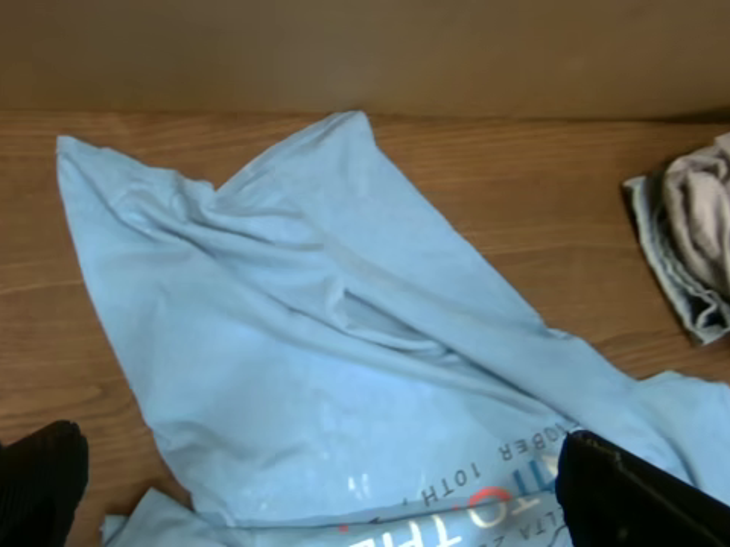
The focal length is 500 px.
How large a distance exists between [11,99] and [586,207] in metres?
0.592

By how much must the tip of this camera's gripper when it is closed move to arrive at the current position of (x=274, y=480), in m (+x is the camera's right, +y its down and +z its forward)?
(-0.069, 0.143, 0.320)

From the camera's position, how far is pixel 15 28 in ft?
1.047

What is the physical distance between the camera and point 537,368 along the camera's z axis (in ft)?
1.670

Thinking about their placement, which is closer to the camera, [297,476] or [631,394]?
[297,476]

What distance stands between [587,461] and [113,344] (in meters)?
0.404

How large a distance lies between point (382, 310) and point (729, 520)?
416 millimetres

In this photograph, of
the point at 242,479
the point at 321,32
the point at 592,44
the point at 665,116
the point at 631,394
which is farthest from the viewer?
the point at 665,116

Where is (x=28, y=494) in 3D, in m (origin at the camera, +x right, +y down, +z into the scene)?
(-0.053, 0.035, 0.073)

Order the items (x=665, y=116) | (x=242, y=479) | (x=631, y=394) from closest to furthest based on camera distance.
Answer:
(x=242, y=479), (x=631, y=394), (x=665, y=116)

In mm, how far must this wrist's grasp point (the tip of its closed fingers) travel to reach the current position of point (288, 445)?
355

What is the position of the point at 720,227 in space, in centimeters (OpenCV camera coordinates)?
(36.1, -4.7, 53.0)

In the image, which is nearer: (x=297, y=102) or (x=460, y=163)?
(x=297, y=102)

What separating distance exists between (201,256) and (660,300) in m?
0.503

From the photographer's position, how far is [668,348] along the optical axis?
1.855ft

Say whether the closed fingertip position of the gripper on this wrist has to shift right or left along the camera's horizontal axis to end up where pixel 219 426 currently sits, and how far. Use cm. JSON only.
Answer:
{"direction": "left", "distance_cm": 11.6}

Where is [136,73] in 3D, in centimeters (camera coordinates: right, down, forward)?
(-18.9, -16.5, 39.3)

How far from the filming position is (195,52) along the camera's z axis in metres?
0.376

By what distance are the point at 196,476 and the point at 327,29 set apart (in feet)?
1.218

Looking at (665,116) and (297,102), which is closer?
(297,102)

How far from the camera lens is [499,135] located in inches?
22.53

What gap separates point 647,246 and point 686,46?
0.694ft

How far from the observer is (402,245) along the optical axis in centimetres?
50.4

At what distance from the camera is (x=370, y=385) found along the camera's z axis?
0.460 meters

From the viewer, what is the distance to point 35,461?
0.074 metres

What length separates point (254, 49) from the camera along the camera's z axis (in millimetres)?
382

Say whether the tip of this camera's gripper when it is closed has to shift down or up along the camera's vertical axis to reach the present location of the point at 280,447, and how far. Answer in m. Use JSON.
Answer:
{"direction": "down", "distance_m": 0.117}
